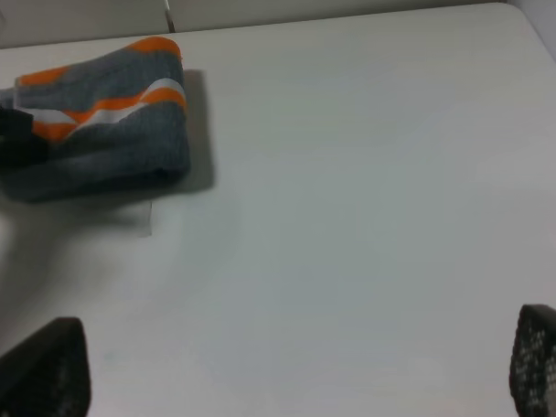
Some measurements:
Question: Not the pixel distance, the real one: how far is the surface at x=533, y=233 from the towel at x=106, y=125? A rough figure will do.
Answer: 37 centimetres

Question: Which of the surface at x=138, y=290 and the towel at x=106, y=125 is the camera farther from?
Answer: The towel at x=106, y=125

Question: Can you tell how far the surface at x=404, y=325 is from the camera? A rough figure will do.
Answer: 39 centimetres

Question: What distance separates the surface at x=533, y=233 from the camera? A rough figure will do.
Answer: 43 centimetres

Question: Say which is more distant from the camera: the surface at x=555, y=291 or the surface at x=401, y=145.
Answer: The surface at x=401, y=145

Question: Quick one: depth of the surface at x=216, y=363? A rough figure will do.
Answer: 38 centimetres

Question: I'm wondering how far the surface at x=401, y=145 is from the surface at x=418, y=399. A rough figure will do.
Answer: 24 centimetres

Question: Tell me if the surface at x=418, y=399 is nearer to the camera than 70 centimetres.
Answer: Yes

